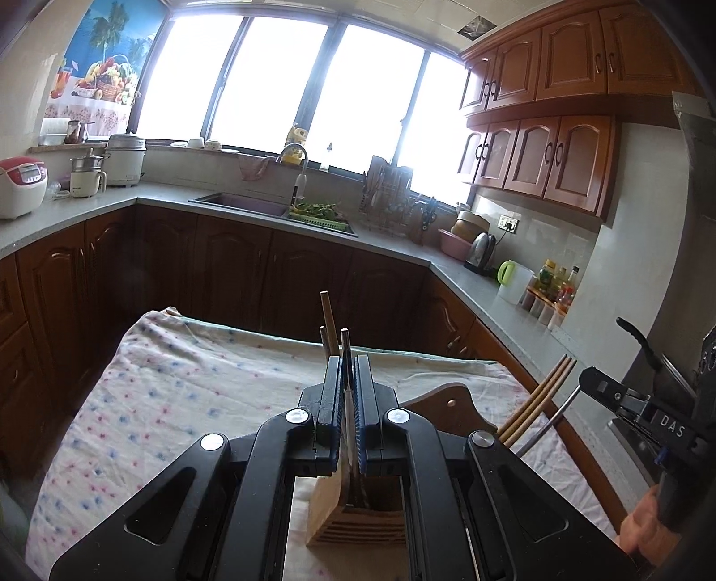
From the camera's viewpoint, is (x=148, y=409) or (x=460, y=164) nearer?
(x=148, y=409)

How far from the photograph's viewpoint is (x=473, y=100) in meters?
1.24

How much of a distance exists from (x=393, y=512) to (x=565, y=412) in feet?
1.74

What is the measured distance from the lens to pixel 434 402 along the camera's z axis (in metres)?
0.18

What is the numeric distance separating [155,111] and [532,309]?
8.548 ft

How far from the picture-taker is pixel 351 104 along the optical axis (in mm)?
1535

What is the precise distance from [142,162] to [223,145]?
58.2cm

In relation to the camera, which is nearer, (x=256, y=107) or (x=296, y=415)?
(x=296, y=415)

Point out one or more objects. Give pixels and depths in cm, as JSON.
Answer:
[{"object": "slatted wooden utensil holder", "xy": [359, 519], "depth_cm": 13.7}, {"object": "wrinkled white cloth", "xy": [188, 385], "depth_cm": 31.2}]

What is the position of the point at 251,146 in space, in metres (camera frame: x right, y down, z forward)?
(-0.623, -0.981, 1.590)

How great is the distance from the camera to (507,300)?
100.6 centimetres

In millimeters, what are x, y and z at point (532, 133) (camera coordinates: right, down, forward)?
(887, -752, 912)

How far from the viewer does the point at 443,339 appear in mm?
985

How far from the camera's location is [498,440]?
63mm

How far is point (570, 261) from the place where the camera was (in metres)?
0.94

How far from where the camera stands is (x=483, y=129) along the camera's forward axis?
4.320 ft

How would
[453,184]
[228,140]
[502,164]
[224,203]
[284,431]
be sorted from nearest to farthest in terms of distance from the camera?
[284,431] < [502,164] < [224,203] < [228,140] < [453,184]

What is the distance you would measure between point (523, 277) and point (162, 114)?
244.3 centimetres
